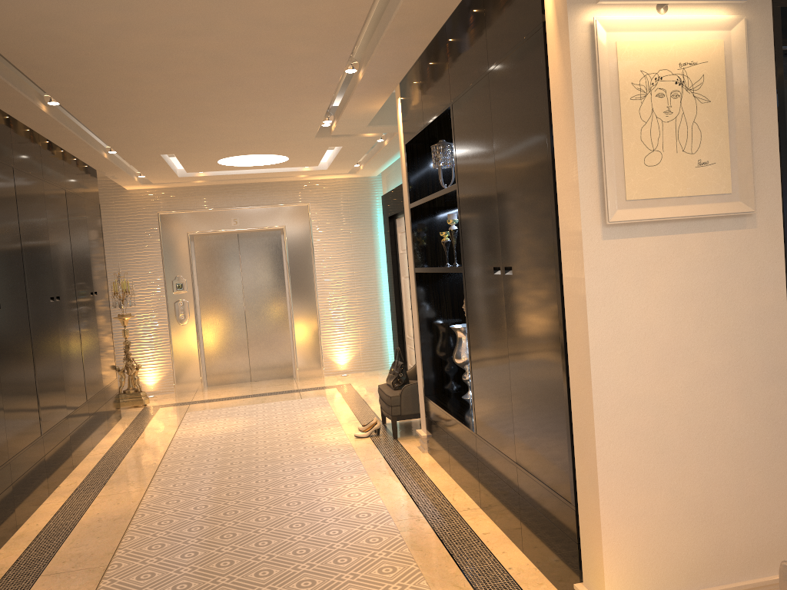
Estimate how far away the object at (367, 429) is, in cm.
578.6
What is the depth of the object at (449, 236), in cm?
470.3
